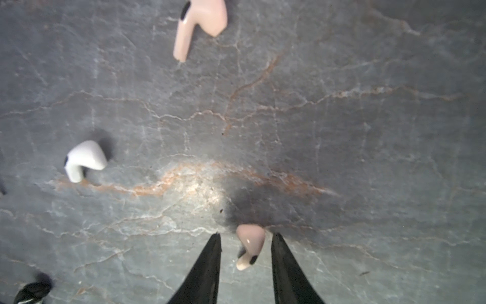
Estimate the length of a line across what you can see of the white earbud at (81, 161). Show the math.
Actual size: about 2.3 cm
Edge pixels: (65, 170), (102, 150)
Size in the image = sqrt((102 - 65)^2 + (170 - 150)^2) = 42 px
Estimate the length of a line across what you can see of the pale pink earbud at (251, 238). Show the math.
Actual size: about 2.3 cm
Edge pixels: (251, 224), (251, 265)
Size in the image = 265 - 224 = 41 px
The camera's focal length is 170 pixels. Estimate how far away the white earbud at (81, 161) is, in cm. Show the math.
Distance from the camera = focal length * actual size / size in the image = 170 * 2.3 / 42 = 9.3 cm
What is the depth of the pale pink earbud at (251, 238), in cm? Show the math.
Distance from the camera = focal length * actual size / size in the image = 170 * 2.3 / 41 = 9.5 cm
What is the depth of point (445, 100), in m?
0.080
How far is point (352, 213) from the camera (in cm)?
9.6
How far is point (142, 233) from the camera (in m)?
0.114
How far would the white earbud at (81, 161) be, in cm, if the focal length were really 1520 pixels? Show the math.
Distance from the camera = focal length * actual size / size in the image = 1520 * 2.3 / 42 = 83.2 cm
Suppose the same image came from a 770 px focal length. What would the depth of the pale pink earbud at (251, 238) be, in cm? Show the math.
Distance from the camera = focal length * actual size / size in the image = 770 * 2.3 / 41 = 43.2 cm
